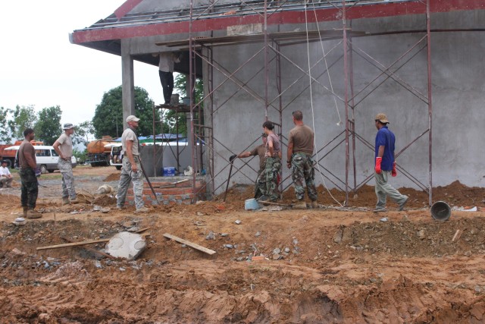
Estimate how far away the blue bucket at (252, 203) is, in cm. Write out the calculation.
Endpoints: (244, 204), (259, 204)
Real size ≈ 27.4 cm
Size in pixels = 259 - 244 = 15 px
Focal length ≈ 530 px
Depth = focal length × real size / size in pixels = 530 × 27.4 / 15 = 968.1 cm
